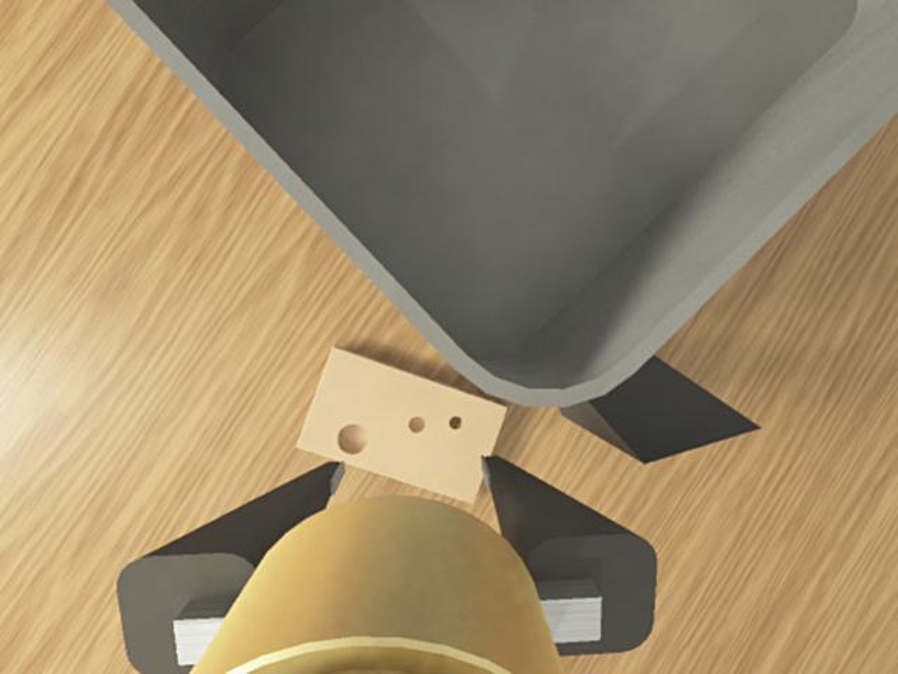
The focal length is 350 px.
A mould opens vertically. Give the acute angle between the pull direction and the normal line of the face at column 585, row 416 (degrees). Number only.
90

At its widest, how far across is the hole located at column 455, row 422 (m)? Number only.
0.007

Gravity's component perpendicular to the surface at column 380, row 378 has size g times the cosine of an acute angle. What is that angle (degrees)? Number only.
0

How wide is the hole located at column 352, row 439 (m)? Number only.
0.016

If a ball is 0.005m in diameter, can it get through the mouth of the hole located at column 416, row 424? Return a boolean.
true

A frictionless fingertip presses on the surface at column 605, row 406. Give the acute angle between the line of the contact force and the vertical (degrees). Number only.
65

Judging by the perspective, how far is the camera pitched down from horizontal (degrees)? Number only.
85

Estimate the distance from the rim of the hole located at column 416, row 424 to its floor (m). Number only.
0.004

